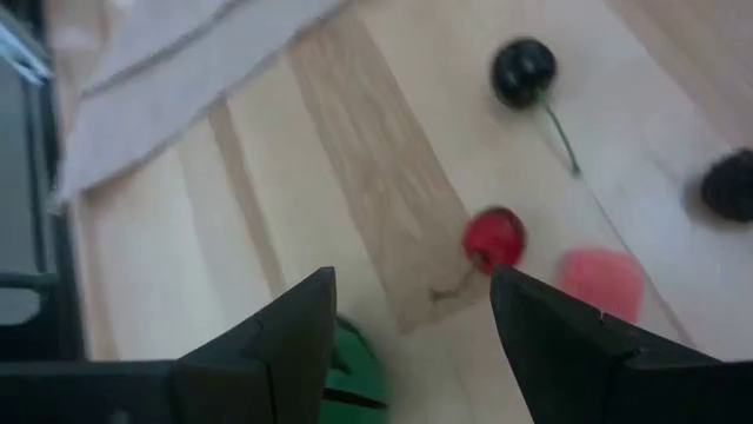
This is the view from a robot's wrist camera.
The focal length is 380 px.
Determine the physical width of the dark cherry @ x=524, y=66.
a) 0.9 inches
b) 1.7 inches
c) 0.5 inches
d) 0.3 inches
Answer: a
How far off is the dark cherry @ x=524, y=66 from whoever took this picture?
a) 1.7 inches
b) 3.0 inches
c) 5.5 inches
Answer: c
